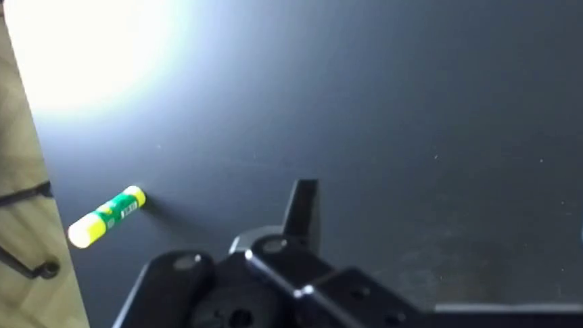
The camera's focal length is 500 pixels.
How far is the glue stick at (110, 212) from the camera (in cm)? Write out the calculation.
True size ≈ 11.5 cm
Opposite edges: (71, 242), (141, 190)
Apparent size = sqrt((141 - 71)^2 + (242 - 190)^2) = 87 px
Depth = focal length * true size / apparent size = 500 * 11.5 / 87 = 66.1 cm
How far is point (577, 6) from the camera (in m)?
0.51
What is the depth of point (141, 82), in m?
0.65
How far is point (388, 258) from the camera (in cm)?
66.8
